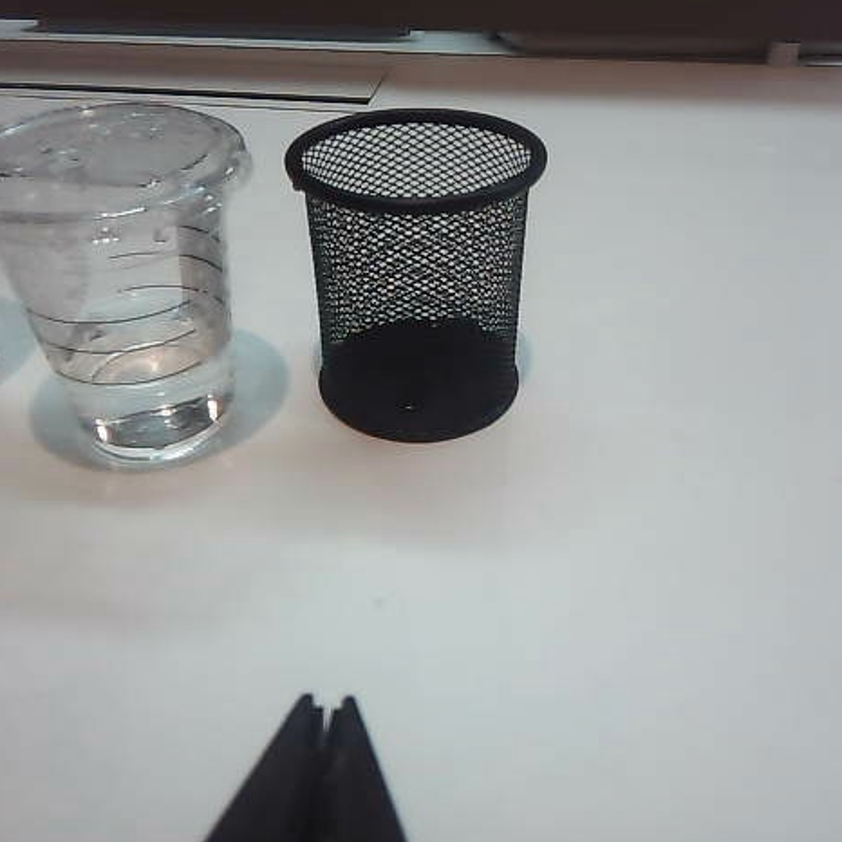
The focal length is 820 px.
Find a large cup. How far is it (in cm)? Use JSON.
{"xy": [96, 201], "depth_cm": 23.5}
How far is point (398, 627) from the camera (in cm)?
24.7
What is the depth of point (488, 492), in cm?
29.2
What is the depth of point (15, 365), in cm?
35.7
